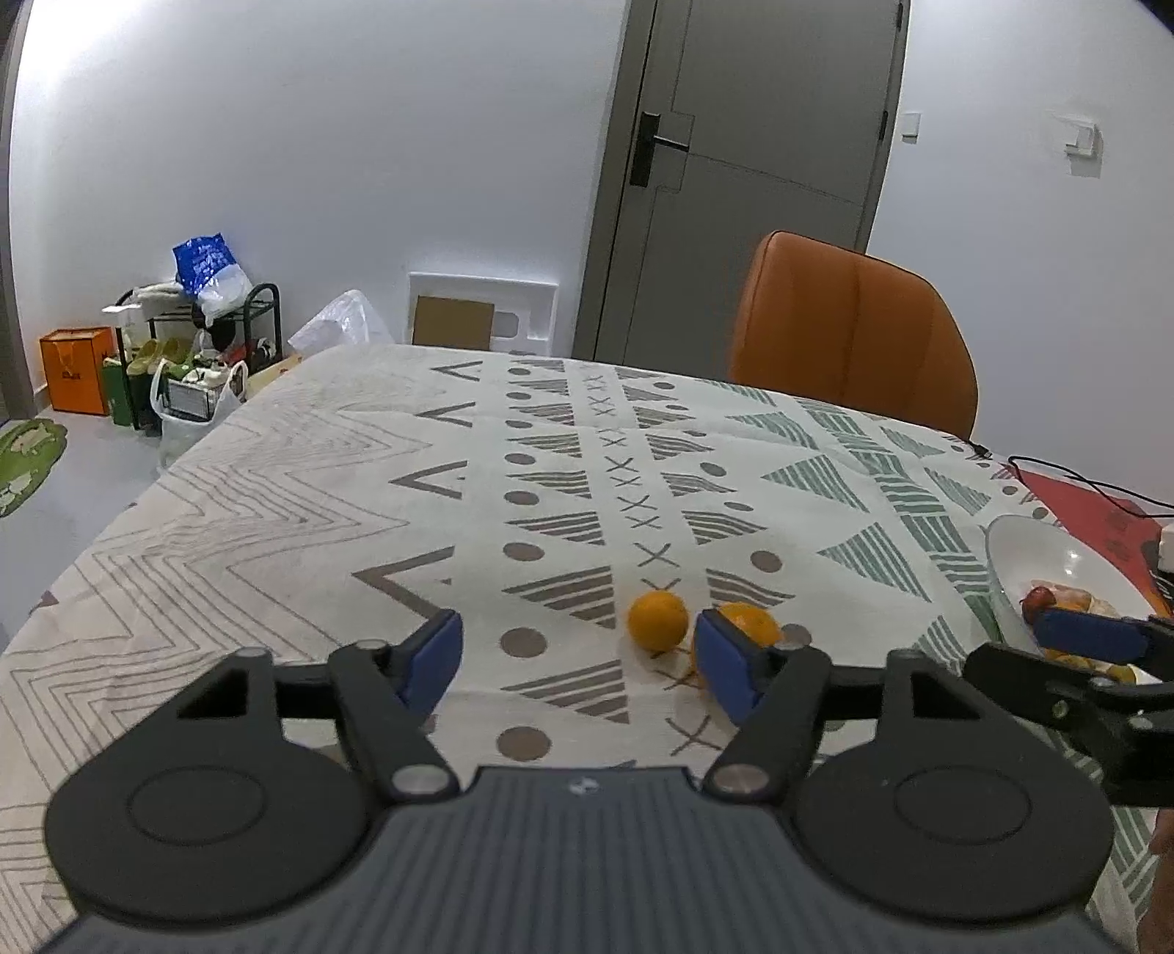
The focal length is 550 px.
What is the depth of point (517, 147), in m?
1.330
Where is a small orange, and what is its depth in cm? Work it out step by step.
Pixel: (658, 617)
Opposite edges: (658, 591), (658, 651)
Size in the image = 651 - 591 = 60 px
Physical size ≈ 2.5 cm
Depth = focal length × physical size / size in the image = 550 × 2.5 / 60 = 22.9 cm
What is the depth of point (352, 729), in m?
0.069
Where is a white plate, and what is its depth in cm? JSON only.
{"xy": [1025, 551], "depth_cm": 28.5}
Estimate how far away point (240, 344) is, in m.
1.494
